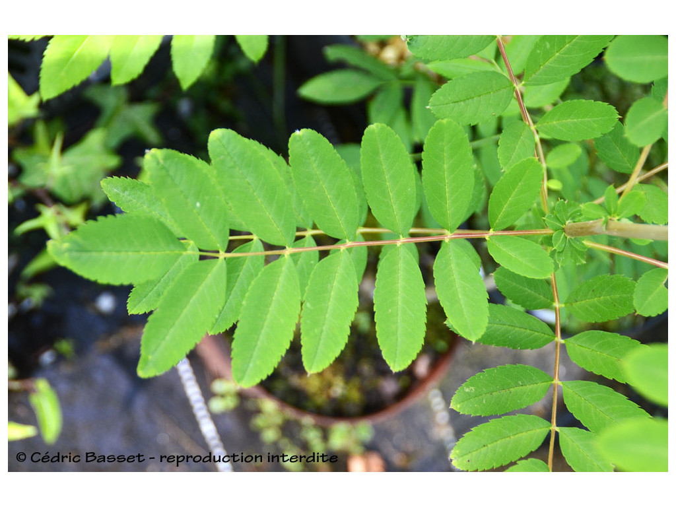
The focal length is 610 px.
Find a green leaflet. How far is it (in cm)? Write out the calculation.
Pixel: (119, 249)
Edge pixels: (49, 251), (185, 247)
Span in pixels = √((185 - 49)² + (251 - 247)²) = 136 px
Real span ≈ 3.5 cm
Depth = focal length × real span / span in pixels = 610 × 3.5 / 136 = 15.7 cm
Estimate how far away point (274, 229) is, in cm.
17.4
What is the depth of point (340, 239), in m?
0.188
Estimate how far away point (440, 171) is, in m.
0.176
